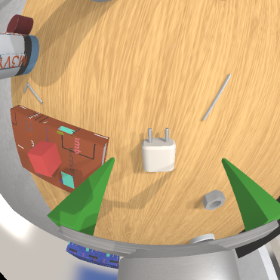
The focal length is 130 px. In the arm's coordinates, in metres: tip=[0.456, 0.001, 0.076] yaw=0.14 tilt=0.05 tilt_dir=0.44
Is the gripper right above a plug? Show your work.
Plug: at (158, 153)
Where the gripper would land: (167, 148)
Error right in the picture ~ -0.009 m
Error up in the picture ~ -0.007 m
Picture right, in the arm's axes = (cos(yaw), sin(yaw)) = (cos(0.14), sin(0.14)) = (0.990, 0.140)
Picture up, in the arm's axes = (-sin(yaw), cos(yaw)) = (-0.140, 0.990)
Move = error right * picture right + error up * picture up = -0.009 * (0.990, 0.140) + (-0.007) * (-0.140, 0.990) = (-0.008, -0.008) m
Goal = tip + move = (0.456, 0.001) + (-0.008, -0.008) = (0.448, -0.007) m
Length of the move = sqrt((-0.008)**2 + (-0.008)**2) = 0.011 m
Lined up (within 0.02 m)? 0.011 < 0.02, so yes
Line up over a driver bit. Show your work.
Driver bit: at (217, 96)
Where the gripper would land: (167, 148)
Error right in the picture ~ 0.059 m
Error up in the picture ~ 0.054 m
Picture right, in the arm's axes = (cos(yaw), sin(yaw)) = (cos(0.14), sin(0.14)) = (0.990, 0.140)
Picture up, in the arm's axes = (-sin(yaw), cos(yaw)) = (-0.140, 0.990)
Move = error right * picture right + error up * picture up = 0.059 * (0.990, 0.140) + 0.054 * (-0.140, 0.990) = (0.051, 0.062) m
Goal = tip + move = (0.456, 0.001) + (0.051, 0.062) = (0.507, 0.063) m
Length of the move = sqrt(0.051**2 + 0.062**2) = 0.080 m
Already lined up (within 0.02 m)? 0.080 >= 0.02, so no
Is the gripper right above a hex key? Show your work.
Hex key: at (32, 91)
Where the gripper would land: (167, 148)
Error right in the picture ~ -0.192 m
Error up in the picture ~ 0.077 m
Picture right, in the arm's axes = (cos(yaw), sin(yaw)) = (cos(0.14), sin(0.14)) = (0.990, 0.140)
Picture up, in the arm's axes = (-sin(yaw), cos(yaw)) = (-0.140, 0.990)
Move = error right * picture right + error up * picture up = -0.192 * (0.990, 0.140) + 0.077 * (-0.140, 0.990) = (-0.201, 0.049) m
Goal = tip + move = (0.456, 0.001) + (-0.201, 0.049) = (0.255, 0.050) m
Length of the move = sqrt((-0.201)**2 + 0.049**2) = 0.207 m
Lined up (within 0.02 m)? 0.207 >= 0.02, so no
